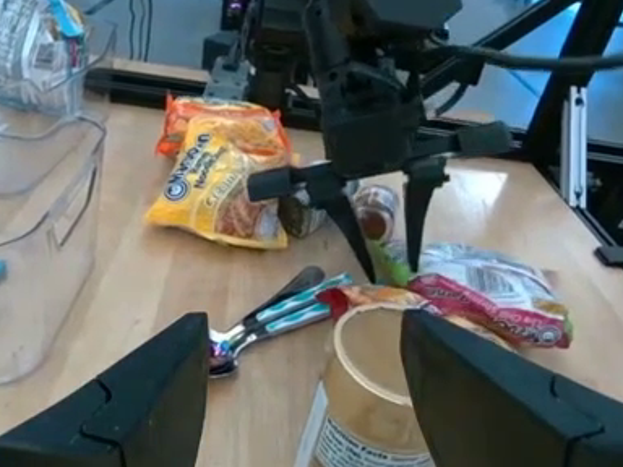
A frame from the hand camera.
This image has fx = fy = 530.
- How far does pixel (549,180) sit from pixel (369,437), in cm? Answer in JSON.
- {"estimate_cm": 56.9}
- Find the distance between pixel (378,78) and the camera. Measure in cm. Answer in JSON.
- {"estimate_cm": 32.9}
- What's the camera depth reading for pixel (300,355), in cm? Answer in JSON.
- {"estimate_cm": 35.5}
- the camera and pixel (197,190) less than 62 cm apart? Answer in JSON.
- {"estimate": true}
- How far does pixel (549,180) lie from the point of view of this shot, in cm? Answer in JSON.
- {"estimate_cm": 68.8}
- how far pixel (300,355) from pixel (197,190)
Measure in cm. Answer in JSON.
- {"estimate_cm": 16.6}
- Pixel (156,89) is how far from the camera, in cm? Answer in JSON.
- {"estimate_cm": 65.8}
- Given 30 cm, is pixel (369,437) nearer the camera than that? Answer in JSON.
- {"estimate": true}
